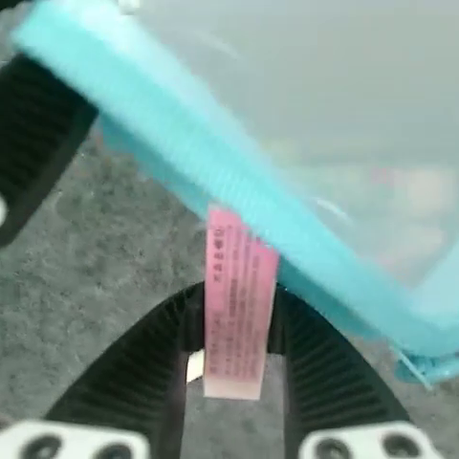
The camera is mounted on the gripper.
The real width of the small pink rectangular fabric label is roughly 0.019 m.
